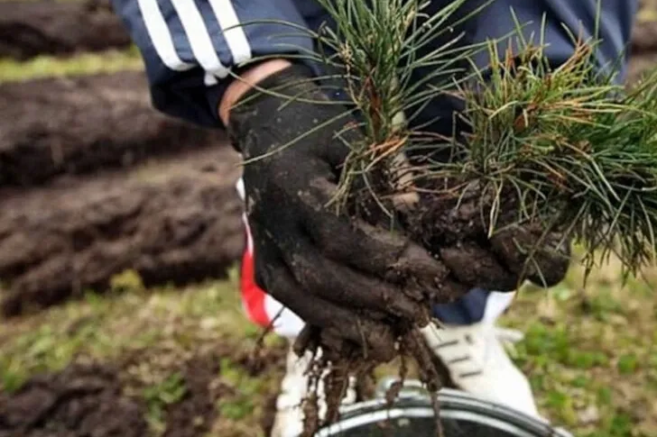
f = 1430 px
Question: Estimate depth: the black work glove at (309, 230).
(A) 0.934 m
(B) 0.559 m
Answer: A

Question: In three-dimensional space, how far apart are the white sneaker at (482, 365) and the black work glove at (309, 230)?
(A) 0.358 m
(B) 0.138 m
(C) 0.222 m
Answer: A

Question: How distant is the spot at (221, 260) from the spot at (138, 348)?
(A) 0.200 m
(B) 0.098 m
(C) 0.407 m
(D) 0.048 m
Answer: A

